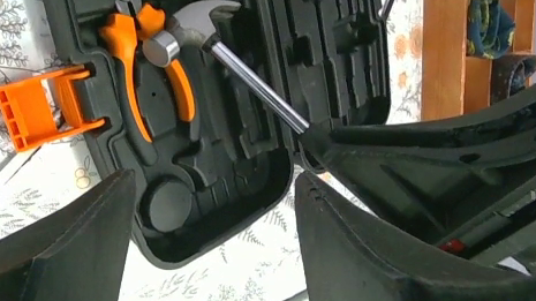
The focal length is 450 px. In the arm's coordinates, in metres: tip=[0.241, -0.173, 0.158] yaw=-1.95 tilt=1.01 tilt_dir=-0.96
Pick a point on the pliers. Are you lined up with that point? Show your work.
Pliers: pixel (135, 21)
Where the gripper would land, going straight down: (64, 137)
Gap right in the picture ≈ 0.044 m
Gap up in the picture ≈ 0.065 m
Picture right, in the arm's axes = (cos(yaw), sin(yaw)) = (cos(-1.95), sin(-1.95)) = (-0.370, -0.929)
Picture up, in the arm's axes = (-sin(yaw), cos(yaw)) = (0.929, -0.370)
Move = gap right × picture right + gap up × picture up = 0.044 × (-0.370, -0.929) + 0.065 × (0.929, -0.370) = (0.044, -0.065) m
New position = tip + move = (0.241, -0.173) + (0.044, -0.065) = (0.285, -0.238) m
Distance to move = √(0.044² + (-0.065)²) = 0.078 m
Lined up (within 0.02 m)? 0.078 ≥ 0.02, so no
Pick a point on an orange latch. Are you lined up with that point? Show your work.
Orange latch: pixel (22, 102)
Where the gripper would land, going straight down: (64, 137)
Gap right in the picture ≈ -0.017 m
Gap up in the picture ≈ 0.019 m
Picture right, in the arm's axes = (cos(yaw), sin(yaw)) = (cos(-1.95), sin(-1.95)) = (-0.370, -0.929)
Picture up, in the arm's axes = (-sin(yaw), cos(yaw)) = (0.929, -0.370)
Move = gap right × picture right + gap up × picture up = -0.017 × (-0.370, -0.929) + 0.019 × (0.929, -0.370) = (0.024, 0.009) m
New position = tip + move = (0.241, -0.173) + (0.024, 0.009) = (0.265, -0.164) m
Distance to move = √(0.024² + 0.009²) = 0.026 m
Lined up (within 0.02 m)? 0.026 ≥ 0.02, so no
